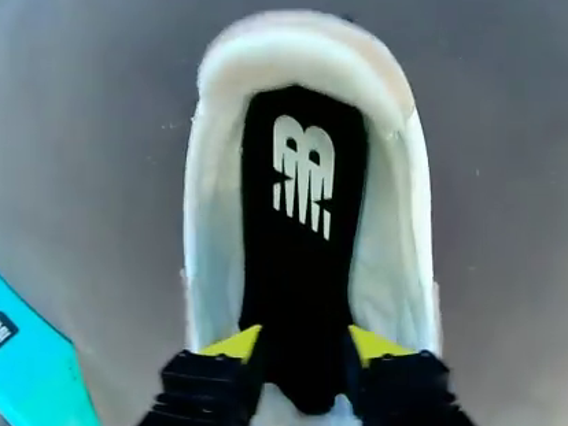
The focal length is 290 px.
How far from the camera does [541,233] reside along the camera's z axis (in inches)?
6.09

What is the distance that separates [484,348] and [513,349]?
0.039 m

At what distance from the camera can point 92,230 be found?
0.217m

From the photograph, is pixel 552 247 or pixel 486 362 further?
pixel 486 362

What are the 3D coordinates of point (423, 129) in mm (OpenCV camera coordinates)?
(83, -51, 156)

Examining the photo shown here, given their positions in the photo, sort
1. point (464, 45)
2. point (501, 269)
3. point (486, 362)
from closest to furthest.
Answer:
point (464, 45) → point (501, 269) → point (486, 362)

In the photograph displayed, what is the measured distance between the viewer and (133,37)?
0.168 metres

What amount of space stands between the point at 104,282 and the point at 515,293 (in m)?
0.358

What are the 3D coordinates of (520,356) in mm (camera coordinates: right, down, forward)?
(226, 140, 184)

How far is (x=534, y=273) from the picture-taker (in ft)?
0.536

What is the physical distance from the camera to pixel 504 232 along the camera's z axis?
0.161 metres

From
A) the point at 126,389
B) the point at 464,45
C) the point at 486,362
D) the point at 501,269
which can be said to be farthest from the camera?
the point at 126,389

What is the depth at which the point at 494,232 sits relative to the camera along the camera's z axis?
0.162 metres

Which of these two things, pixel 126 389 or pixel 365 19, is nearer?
pixel 365 19

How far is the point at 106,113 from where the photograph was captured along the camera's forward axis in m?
0.186

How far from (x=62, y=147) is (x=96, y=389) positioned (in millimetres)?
343

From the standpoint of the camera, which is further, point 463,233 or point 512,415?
point 512,415

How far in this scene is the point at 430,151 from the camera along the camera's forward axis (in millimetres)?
158

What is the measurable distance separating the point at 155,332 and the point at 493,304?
29.2cm

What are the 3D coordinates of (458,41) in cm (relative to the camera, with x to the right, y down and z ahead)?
(10.8, -11.0, 13.5)

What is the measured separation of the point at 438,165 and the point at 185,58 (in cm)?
17.8

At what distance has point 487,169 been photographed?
15.3 centimetres

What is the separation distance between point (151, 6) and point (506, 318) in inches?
14.76
